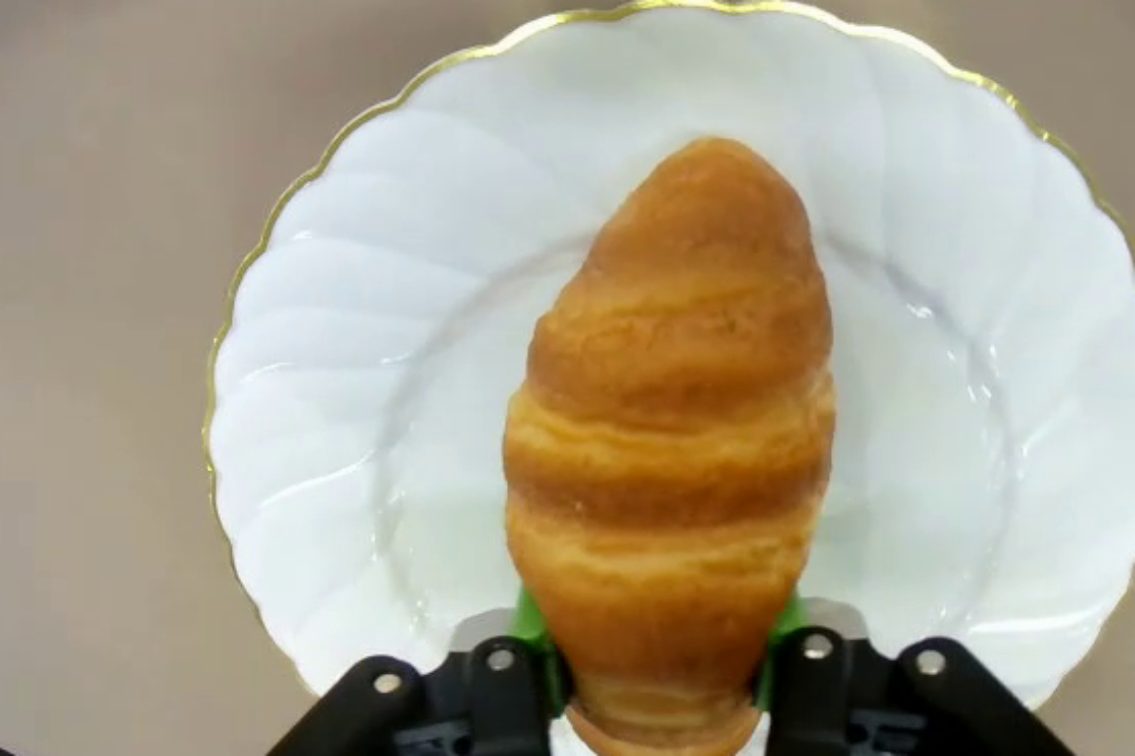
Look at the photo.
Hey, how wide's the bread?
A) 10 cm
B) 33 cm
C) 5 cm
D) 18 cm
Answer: C
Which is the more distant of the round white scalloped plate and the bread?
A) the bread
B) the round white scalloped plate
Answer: B
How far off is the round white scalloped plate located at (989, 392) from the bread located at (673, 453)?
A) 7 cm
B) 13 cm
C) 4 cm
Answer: A
